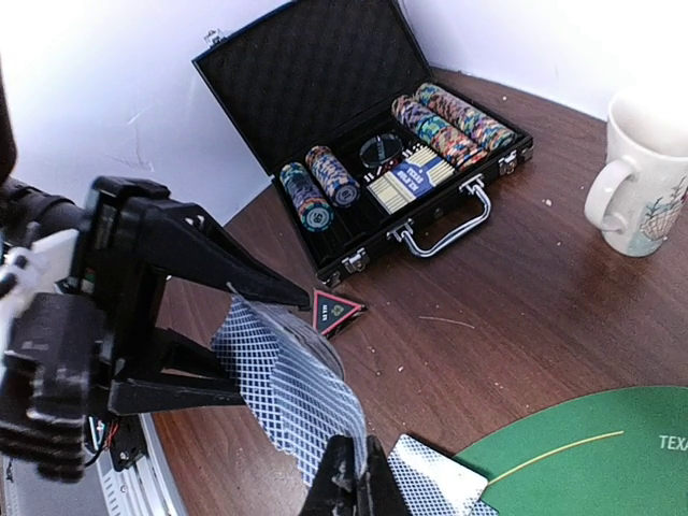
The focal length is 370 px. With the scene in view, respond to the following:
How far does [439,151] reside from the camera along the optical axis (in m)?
0.423

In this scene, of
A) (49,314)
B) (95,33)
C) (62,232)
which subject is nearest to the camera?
(49,314)

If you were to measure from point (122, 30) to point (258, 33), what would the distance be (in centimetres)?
19.6

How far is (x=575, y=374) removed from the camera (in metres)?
0.256

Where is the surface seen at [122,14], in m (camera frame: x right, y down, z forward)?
(-0.307, -0.325, 0.353)

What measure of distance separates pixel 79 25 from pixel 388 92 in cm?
46.3

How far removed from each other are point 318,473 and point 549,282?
0.310m

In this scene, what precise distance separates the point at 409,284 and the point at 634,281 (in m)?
0.231

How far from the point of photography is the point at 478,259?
354 mm

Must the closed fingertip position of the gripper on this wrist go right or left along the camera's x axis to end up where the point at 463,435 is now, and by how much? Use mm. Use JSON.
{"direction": "right", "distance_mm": 94}

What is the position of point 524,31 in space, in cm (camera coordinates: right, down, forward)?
(24.5, -31.2, 40.4)

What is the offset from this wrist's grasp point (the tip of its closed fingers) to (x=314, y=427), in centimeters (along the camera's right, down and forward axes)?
(-1.2, -0.2, 1.1)

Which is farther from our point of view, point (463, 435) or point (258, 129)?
point (258, 129)

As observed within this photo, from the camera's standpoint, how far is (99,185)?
0.376ft

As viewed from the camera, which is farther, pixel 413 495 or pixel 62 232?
pixel 413 495

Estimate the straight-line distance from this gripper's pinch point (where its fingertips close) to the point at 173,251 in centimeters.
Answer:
9.3

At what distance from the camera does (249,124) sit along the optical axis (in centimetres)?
48.1

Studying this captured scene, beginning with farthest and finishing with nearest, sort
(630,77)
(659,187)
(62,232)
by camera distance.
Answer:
1. (630,77)
2. (659,187)
3. (62,232)

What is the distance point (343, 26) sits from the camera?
452 millimetres

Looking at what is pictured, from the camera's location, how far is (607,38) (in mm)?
305

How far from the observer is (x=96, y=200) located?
115 mm

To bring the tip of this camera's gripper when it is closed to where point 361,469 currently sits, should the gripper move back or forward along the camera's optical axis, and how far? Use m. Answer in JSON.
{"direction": "back", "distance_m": 0.018}

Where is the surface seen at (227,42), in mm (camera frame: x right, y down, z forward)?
(-165, -289, 421)

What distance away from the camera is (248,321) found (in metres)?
0.152

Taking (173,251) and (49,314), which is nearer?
(49,314)

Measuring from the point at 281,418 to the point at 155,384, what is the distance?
0.204ft

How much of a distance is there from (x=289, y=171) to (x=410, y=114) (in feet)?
0.593
